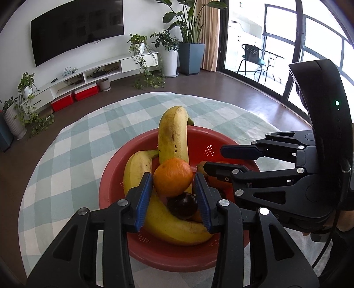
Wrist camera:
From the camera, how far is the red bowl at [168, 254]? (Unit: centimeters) 9.2
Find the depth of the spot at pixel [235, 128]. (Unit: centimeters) 29.9
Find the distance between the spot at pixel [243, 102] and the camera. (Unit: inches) 56.0
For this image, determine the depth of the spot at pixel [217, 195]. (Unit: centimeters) 8.5
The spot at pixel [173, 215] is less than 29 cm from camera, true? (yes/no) yes
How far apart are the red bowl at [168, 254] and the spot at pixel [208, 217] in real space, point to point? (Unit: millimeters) 68
